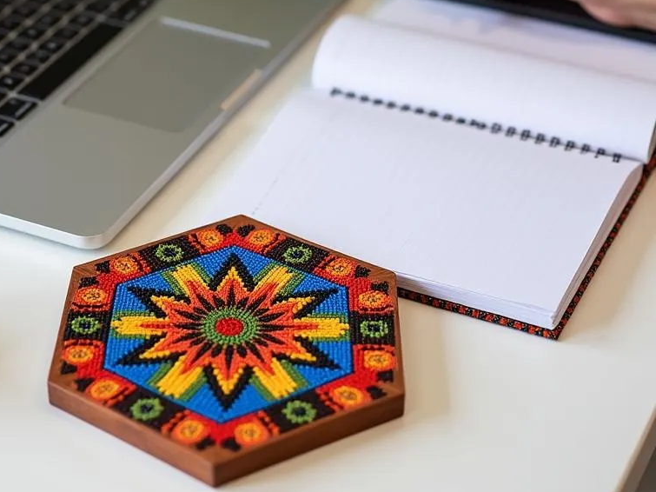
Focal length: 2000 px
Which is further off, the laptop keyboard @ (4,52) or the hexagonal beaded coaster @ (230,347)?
The laptop keyboard
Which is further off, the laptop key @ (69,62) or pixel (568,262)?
The laptop key @ (69,62)
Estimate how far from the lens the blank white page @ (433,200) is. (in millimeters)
Roughly 871mm
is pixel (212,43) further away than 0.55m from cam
Yep
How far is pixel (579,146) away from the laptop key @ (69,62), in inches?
Roughly 9.8in
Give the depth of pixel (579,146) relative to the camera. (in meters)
Roughly 0.898m
